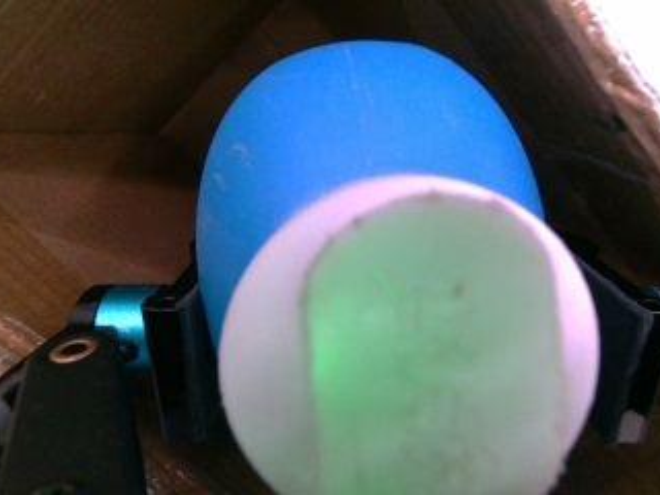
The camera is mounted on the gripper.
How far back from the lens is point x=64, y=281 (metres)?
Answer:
Approx. 0.089 metres.
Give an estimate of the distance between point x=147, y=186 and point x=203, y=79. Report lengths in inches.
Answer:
Approx. 3.0 inches.
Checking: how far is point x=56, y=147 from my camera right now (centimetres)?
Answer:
Approx. 12.5 centimetres.
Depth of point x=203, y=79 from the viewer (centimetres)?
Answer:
Approx. 20.9 centimetres.
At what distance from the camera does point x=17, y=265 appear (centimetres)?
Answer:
Approx. 8.3 centimetres.
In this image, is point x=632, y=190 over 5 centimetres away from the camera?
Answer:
Yep.
